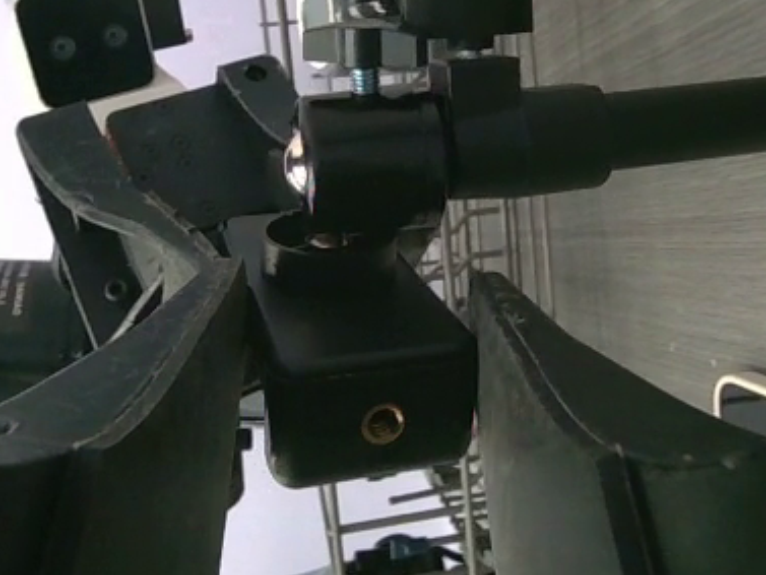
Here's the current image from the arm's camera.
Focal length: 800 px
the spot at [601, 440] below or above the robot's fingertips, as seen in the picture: Below.
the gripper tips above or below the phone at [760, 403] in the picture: Above.
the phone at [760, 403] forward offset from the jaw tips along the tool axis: 4.4 centimeters.
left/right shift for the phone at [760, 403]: Right: 14.5 centimeters.
